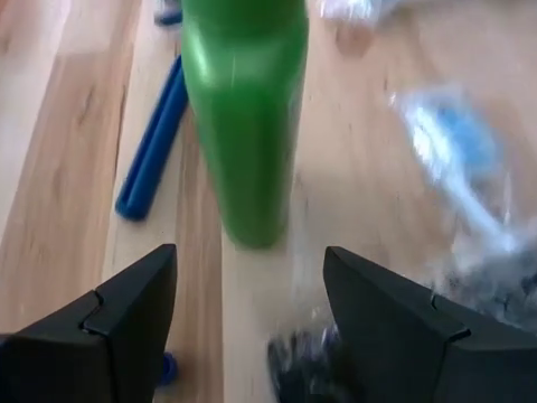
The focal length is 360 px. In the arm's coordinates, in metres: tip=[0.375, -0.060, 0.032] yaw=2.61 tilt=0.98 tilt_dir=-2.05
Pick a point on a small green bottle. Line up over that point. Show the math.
Small green bottle: pixel (244, 112)
Spot straight below the gripper: (253, 290)
Offset right in the image ≈ 0.000 m
Offset up in the image ≈ 0.006 m
Image right, in the arm's axes = (cos(yaw), sin(yaw)) = (cos(2.61), sin(2.61)) = (-0.862, 0.507)
Image up, in the arm's axes = (-sin(yaw), cos(yaw)) = (-0.507, -0.862)
Move = offset right * image right + offset up * image up = 0.000 * (-0.862, 0.507) + 0.006 * (-0.507, -0.862) = (-0.003, -0.005) m
New position = tip + move = (0.375, -0.060) + (-0.003, -0.005) = (0.372, -0.065) m
Distance to move = sqrt((-0.003)^2 + (-0.005)^2) = 0.006 m
Already lined up (within 0.02 m)? 0.006 < 0.02, so yes
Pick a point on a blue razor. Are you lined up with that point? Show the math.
Blue razor: pixel (152, 141)
Spot straight below the gripper: (253, 290)
Offset right in the image ≈ -0.038 m
Offset up in the image ≈ 0.063 m
Image right, in the arm's axes = (cos(yaw), sin(yaw)) = (cos(2.61), sin(2.61)) = (-0.862, 0.507)
Image up, in the arm's axes = (-sin(yaw), cos(yaw)) = (-0.507, -0.862)
Move = offset right * image right + offset up * image up = -0.038 * (-0.862, 0.507) + 0.063 * (-0.507, -0.862) = (0.001, -0.074) m
New position = tip + move = (0.375, -0.060) + (0.001, -0.074) = (0.376, -0.134) m
Distance to move = sqrt(0.001^2 + (-0.074)^2) = 0.074 m
Lined up (within 0.02 m)? 0.074 >= 0.02, so no
